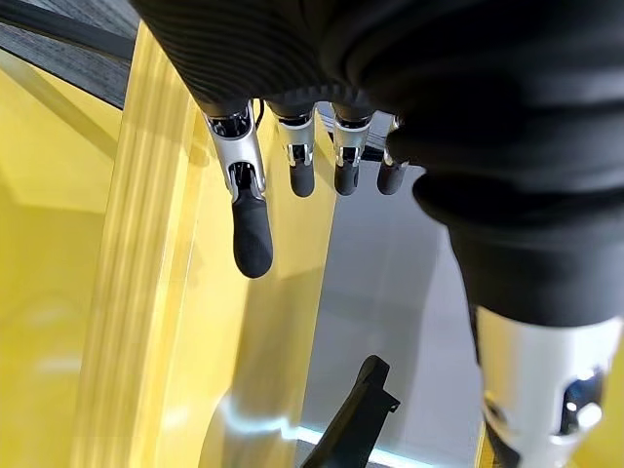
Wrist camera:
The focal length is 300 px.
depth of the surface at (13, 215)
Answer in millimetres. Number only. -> 385
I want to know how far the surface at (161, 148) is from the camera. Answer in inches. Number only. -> 6.6
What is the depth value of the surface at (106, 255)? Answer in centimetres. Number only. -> 17.2
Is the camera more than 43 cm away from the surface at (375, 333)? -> Yes
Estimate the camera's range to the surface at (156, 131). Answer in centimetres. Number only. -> 16.8
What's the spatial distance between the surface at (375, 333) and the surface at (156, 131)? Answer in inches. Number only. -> 29.0
